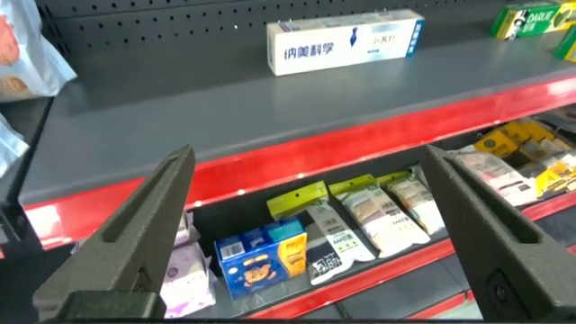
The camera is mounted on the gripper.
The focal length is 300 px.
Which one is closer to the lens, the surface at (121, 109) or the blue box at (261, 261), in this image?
surface at (121, 109)
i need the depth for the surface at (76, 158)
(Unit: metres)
0.280
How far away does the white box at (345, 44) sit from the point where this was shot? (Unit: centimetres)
39.9
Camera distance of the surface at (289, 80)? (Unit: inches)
15.3
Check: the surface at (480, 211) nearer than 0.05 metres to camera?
No.
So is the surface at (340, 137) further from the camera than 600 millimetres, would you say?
No.
